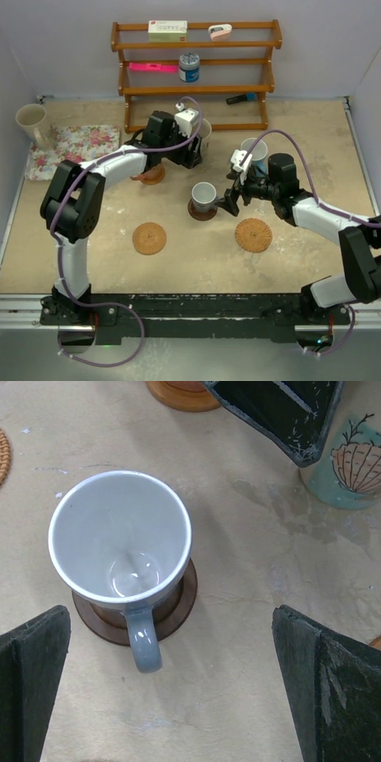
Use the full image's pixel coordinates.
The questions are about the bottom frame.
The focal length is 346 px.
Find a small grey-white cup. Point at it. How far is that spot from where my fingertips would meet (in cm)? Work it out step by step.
Where the fingertips would meet: at (170, 612), depth ≈ 15.0 cm
Small grey-white cup: at (119, 535), depth ≈ 22.2 cm
Ahead = object depth - fingertip depth = 22.2 - 15.0 = 7.2 cm
Right of the fingertips ≈ -3.4 cm
Down from the fingertips ≈ -4.2 cm
Straight-line distance = √(ahead² + right² + down²) = √(7.2² + (-3.4)² + (-4.2)²) = 9.0 cm
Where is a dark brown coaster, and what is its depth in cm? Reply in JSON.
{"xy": [181, 612], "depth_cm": 24.3}
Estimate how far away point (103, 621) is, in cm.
24.0
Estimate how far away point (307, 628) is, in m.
0.113
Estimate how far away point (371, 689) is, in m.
0.076
